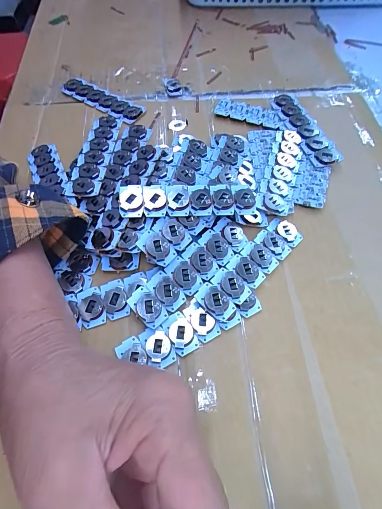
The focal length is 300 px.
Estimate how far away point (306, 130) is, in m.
0.309
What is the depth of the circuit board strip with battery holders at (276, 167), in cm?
28.7
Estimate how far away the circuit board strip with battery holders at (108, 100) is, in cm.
34.5
